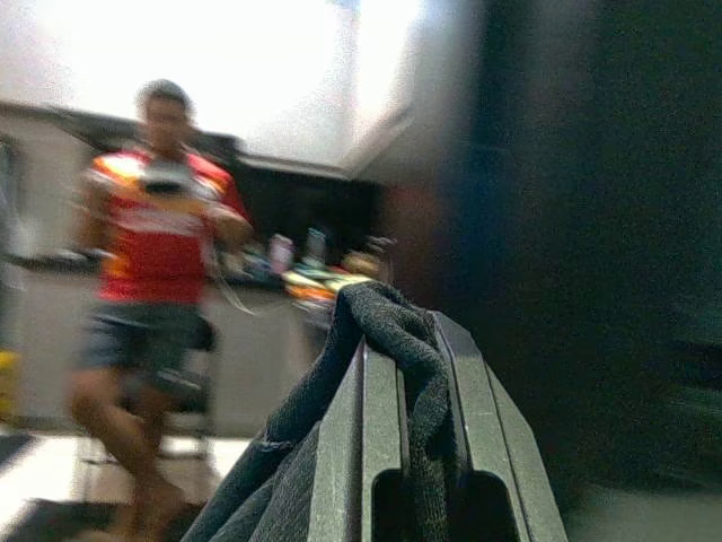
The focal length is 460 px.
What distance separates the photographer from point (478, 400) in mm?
76

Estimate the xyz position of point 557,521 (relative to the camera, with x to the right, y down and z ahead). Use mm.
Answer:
(27, 35, 63)

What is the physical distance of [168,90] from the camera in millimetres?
1128

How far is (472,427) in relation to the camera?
0.233 feet

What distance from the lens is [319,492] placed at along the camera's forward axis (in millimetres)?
64

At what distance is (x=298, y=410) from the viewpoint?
10.5cm

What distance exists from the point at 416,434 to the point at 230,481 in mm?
64

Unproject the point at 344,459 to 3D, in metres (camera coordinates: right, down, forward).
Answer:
(-0.003, 0.028, 0.066)

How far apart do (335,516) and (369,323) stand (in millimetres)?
36

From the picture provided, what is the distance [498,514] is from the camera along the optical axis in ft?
0.210

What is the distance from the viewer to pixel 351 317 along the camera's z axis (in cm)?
9.9

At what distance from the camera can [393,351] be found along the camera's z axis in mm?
84

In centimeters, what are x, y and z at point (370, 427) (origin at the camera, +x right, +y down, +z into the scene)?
(0.1, 2.5, 7.0)

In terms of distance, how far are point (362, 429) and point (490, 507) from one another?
0.021 m

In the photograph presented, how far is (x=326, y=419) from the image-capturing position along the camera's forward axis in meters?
0.074
